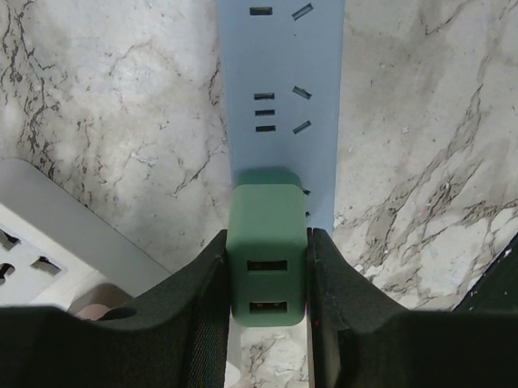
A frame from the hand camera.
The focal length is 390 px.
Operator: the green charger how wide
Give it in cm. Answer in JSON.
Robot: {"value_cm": 2.4}
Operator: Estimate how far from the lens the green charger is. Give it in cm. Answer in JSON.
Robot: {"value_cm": 12.1}
